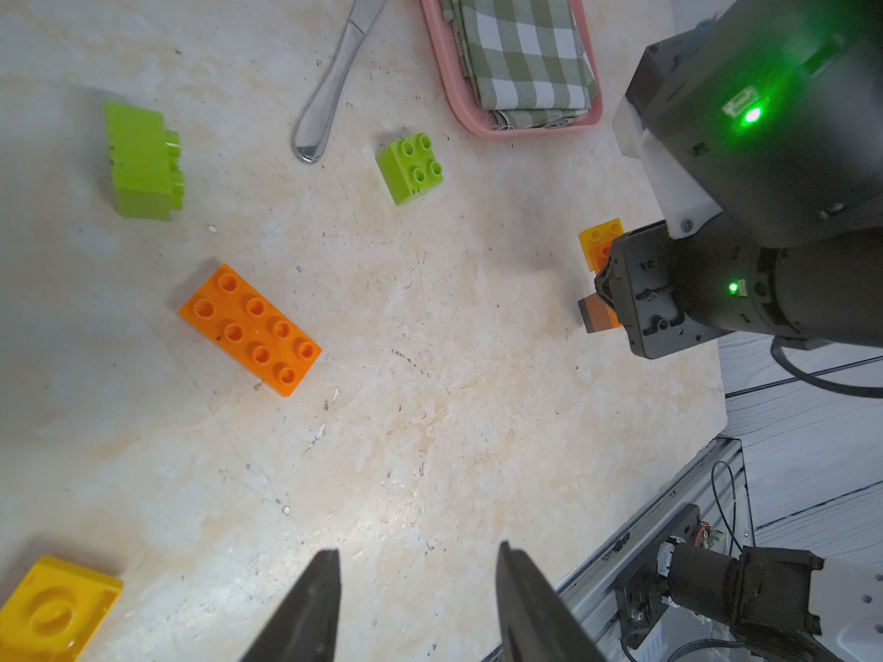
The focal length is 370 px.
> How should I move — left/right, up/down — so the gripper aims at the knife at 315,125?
left 5.6 cm and up 10.0 cm
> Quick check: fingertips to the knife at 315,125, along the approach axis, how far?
18.9 cm
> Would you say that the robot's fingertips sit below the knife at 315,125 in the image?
yes
